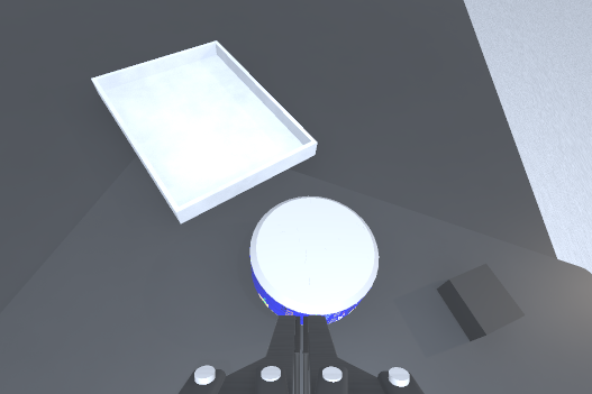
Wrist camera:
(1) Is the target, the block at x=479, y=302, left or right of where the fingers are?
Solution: right
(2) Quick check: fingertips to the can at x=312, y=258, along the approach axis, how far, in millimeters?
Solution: 102 mm
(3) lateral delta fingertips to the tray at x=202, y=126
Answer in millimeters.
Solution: left 92 mm
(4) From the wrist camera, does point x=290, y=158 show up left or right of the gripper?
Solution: left
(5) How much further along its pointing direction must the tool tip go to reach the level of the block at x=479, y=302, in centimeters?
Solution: 10.7 cm
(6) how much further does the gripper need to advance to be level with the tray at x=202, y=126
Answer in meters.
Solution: 0.216 m
